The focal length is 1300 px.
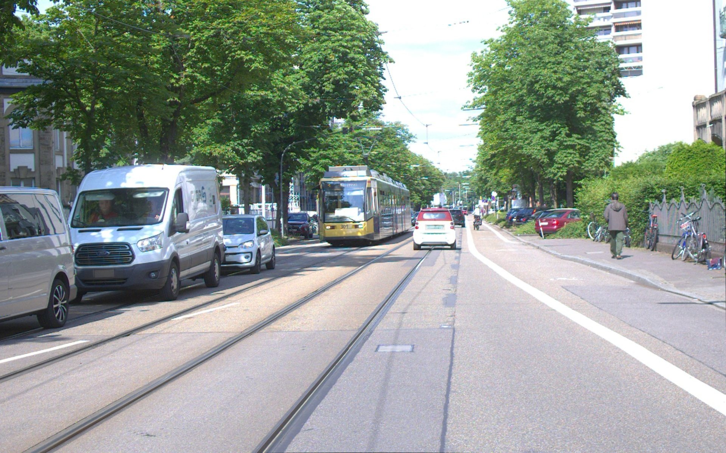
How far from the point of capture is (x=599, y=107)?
76.2m

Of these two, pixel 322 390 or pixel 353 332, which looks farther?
pixel 353 332

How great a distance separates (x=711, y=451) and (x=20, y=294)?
33.7 feet

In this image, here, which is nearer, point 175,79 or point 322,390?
point 322,390

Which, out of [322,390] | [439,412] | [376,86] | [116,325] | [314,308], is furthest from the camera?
[376,86]

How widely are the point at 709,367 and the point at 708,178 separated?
26.8m

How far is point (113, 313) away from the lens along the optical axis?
65.1 feet

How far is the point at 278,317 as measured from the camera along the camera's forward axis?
18364 mm

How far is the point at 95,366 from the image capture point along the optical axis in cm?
1294

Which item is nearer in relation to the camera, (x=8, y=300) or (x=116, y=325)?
(x=8, y=300)

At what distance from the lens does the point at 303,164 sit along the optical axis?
251 ft

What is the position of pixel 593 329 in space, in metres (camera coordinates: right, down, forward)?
(2.83, 1.30, 15.74)

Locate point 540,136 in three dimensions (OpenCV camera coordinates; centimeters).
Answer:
(994, -471, 7155)

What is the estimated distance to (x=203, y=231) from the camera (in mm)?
24240

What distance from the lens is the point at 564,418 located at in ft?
30.3

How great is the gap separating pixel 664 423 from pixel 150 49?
97.2ft

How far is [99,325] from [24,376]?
5492mm

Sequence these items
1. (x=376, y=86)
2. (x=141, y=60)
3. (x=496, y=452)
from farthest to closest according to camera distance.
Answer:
(x=376, y=86) → (x=141, y=60) → (x=496, y=452)

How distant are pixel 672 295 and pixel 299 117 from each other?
173 ft

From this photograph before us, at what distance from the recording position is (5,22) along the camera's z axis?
27744 mm

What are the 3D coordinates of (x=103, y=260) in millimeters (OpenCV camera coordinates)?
(-4361, 654, 21923)

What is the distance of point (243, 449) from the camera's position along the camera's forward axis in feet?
27.0

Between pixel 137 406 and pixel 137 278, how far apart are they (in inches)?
465
